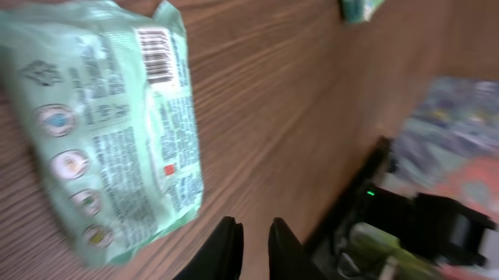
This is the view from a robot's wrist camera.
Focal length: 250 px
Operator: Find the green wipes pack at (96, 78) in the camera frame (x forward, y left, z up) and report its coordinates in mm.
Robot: [99, 61, 24]
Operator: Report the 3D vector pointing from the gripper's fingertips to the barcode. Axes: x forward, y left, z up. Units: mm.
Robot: [20, 43, 79]
